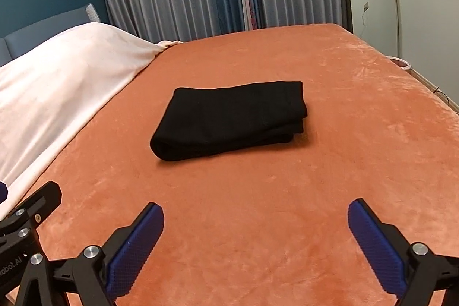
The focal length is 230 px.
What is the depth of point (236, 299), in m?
0.218
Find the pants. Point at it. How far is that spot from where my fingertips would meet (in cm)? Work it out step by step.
Where the fingertips would meet: pixel (255, 200), depth ≈ 12.9 cm
Pants: pixel (232, 118), depth ≈ 47.2 cm
Ahead = object depth − fingertip depth = 47.2 − 12.9 = 34.3 cm
Right of the fingertips ≈ -4.5 cm
Down from the fingertips ≈ -7.5 cm
Total distance = √(ahead² + right² + down²) = √(34.3² + (-4.5)² + (-7.5)²) = 35.4 cm
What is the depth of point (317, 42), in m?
1.064
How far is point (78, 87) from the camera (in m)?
0.717
